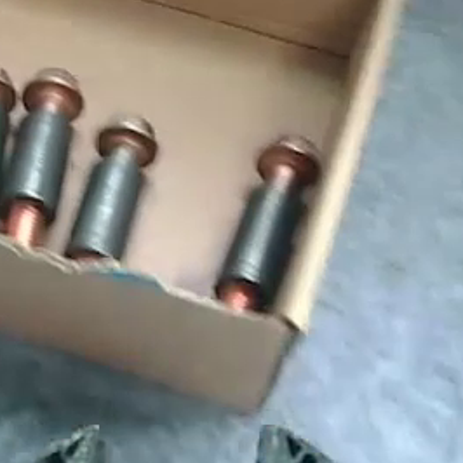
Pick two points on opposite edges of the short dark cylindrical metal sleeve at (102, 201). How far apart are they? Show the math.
Physical span ≈ 1.5 cm
Edge pixels: (84, 196), (134, 211)
Span in the image = √((134 - 84)² + (211 - 196)²) = 52 px
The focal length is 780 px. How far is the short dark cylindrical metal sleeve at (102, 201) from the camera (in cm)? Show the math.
Distance from the camera = focal length · physical span / span in the image = 780 · 1.5 / 52 = 22.5 cm
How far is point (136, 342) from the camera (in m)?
0.200
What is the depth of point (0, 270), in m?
0.190
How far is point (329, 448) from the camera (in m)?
0.211
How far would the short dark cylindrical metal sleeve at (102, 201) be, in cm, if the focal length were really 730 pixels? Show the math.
Distance from the camera = focal length · physical span / span in the image = 730 · 1.5 / 52 = 21.1 cm
